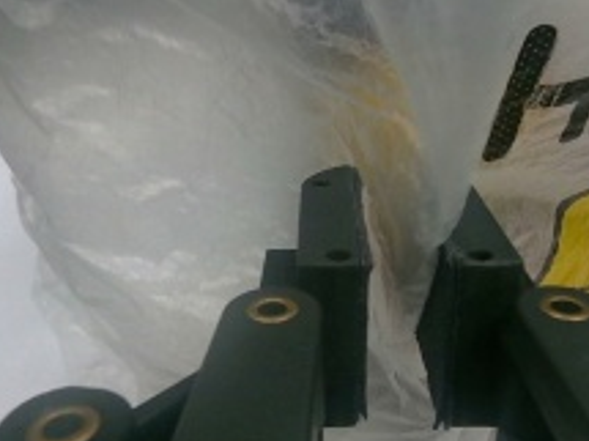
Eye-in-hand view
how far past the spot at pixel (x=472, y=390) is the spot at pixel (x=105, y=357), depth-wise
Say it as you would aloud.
Seven inches
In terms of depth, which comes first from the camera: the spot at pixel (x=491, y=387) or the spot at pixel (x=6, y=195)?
The spot at pixel (x=491, y=387)
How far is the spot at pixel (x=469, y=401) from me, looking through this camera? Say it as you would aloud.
Three inches
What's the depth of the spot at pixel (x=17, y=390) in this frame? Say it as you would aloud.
Ten inches
